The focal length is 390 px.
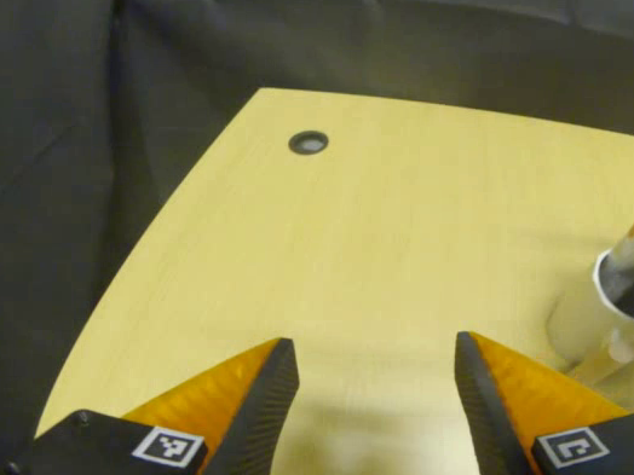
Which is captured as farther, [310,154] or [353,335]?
[310,154]

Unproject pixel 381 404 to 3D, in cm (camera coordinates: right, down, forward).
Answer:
(4.8, 16.4, 29.7)

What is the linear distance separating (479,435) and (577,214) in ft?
1.390

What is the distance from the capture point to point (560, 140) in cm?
50.5

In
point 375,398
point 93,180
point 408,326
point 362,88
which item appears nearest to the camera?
point 375,398

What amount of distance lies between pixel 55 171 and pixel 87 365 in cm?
50.3

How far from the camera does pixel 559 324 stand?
0.968ft

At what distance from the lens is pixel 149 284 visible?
0.396 m

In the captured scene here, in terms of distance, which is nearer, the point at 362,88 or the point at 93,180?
the point at 362,88

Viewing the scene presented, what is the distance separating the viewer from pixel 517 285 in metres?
0.355

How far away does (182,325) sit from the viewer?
1.188 feet

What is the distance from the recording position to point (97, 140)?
727 millimetres

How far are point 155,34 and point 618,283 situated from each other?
0.930 metres

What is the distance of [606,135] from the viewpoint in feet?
1.651

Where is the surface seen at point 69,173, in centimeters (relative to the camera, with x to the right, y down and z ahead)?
(-52.5, -12.2, 67.2)

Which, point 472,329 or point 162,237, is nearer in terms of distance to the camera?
point 472,329

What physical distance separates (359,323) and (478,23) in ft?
1.730

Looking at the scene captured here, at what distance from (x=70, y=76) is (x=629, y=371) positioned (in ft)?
3.250

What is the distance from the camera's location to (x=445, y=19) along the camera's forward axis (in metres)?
0.488

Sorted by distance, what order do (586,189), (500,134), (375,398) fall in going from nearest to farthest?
(375,398)
(586,189)
(500,134)

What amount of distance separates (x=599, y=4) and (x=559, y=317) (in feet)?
1.735

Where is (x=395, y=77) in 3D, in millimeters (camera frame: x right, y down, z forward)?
(132, -317, 608)

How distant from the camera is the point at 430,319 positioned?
1.133 feet
